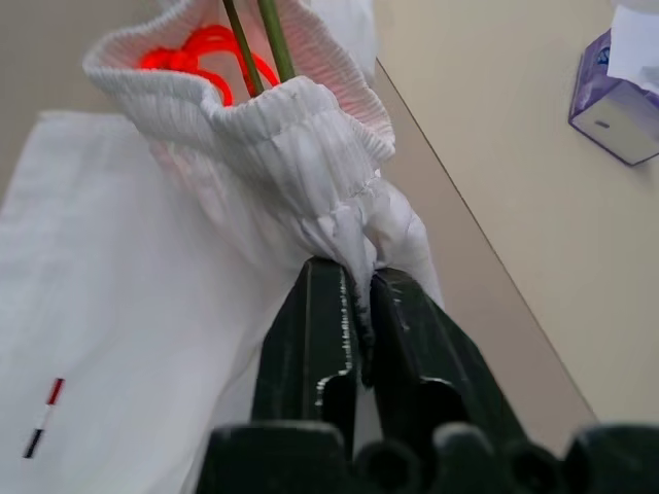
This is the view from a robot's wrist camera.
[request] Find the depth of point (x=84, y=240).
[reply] 22.0 centimetres
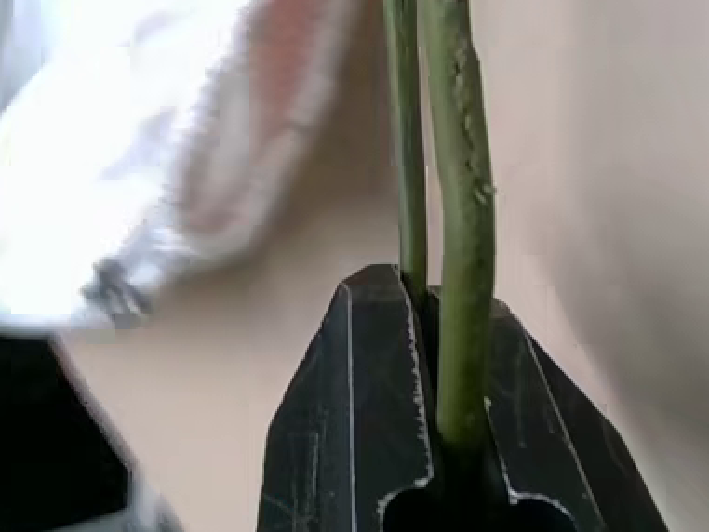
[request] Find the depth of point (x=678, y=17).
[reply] 9.9 centimetres
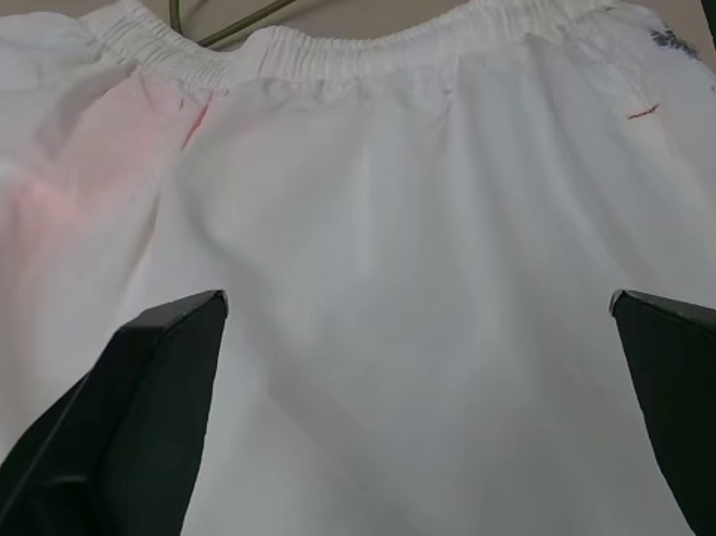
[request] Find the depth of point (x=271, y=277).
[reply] 19.2 centimetres
